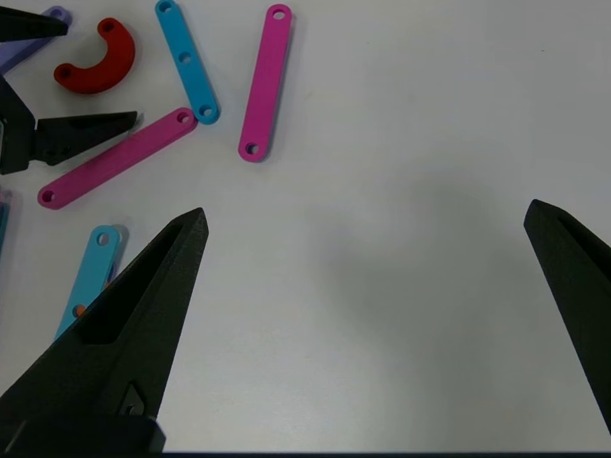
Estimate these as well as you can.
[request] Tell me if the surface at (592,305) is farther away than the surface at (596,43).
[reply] no
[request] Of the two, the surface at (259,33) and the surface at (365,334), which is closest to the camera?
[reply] the surface at (365,334)
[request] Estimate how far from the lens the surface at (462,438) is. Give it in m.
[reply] 0.24 meters
